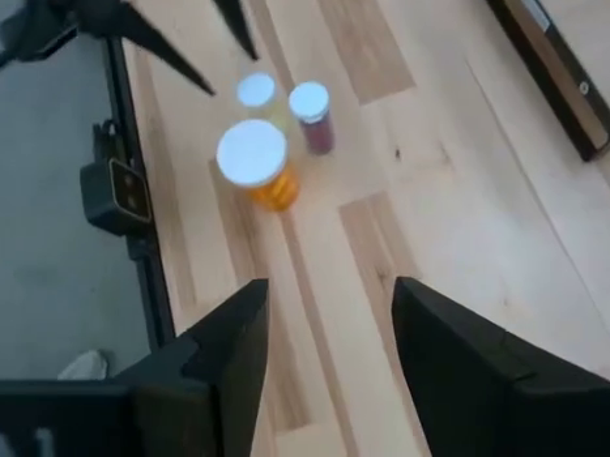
Side to side, the width of the white cap at (254, 142) is about 4.5 centimetres.
The white cap at (254, 142) sits 26.8 centimetres from the camera.
The range from the camera to the bottle at (308, 95) is 27.6 centimetres.
